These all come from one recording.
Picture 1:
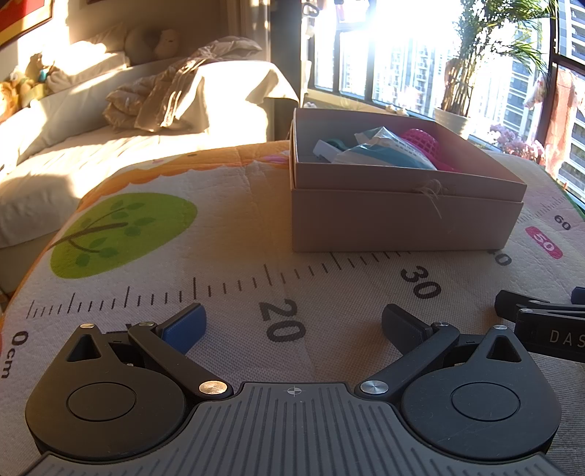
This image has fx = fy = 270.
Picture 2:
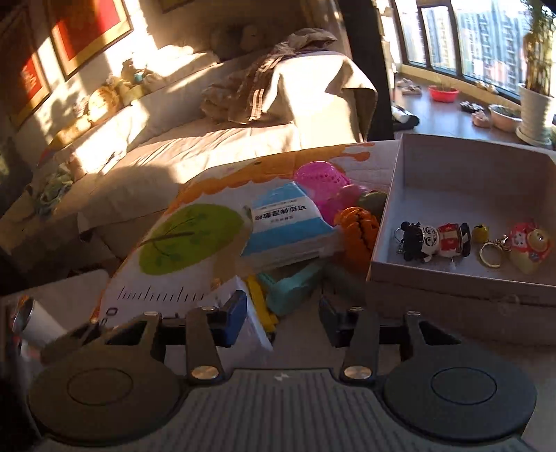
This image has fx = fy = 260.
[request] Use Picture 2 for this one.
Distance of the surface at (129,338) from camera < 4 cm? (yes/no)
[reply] No.
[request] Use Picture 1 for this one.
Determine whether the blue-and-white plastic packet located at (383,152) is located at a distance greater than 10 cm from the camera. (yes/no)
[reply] Yes.
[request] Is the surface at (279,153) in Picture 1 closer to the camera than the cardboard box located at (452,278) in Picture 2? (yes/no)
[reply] No.
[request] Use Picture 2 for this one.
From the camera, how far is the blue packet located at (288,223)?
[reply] Around 22.7 cm.
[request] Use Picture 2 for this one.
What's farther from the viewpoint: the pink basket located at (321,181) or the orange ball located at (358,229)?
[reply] The pink basket.
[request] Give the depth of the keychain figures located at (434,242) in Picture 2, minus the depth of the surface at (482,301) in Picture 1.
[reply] 3.1 cm.
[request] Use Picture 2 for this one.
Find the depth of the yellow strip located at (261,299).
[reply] Around 21.3 cm.
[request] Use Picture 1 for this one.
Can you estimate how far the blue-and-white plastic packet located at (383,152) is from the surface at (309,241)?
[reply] Around 9.7 cm.
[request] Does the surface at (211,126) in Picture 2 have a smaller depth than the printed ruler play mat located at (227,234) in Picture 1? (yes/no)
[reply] No.
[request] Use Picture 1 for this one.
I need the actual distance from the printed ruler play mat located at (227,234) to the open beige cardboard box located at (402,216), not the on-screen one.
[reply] Around 13.6 cm.
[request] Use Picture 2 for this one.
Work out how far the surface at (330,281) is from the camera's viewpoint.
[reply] Around 21.9 cm.
